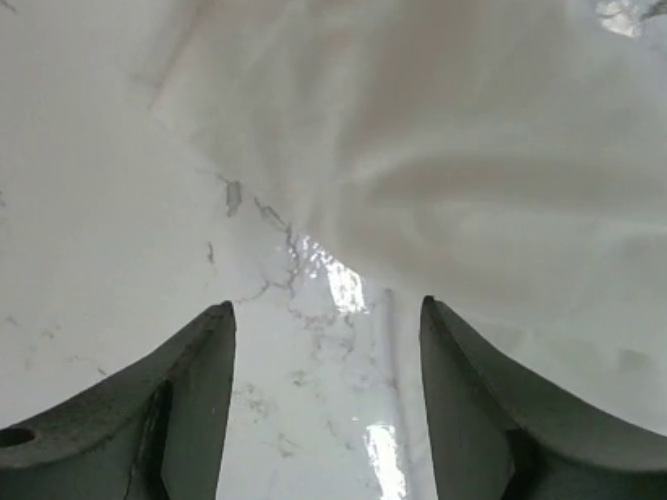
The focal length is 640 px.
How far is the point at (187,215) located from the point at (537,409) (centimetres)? 13.9
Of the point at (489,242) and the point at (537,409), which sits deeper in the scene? point at (489,242)
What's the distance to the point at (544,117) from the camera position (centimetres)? 17.9
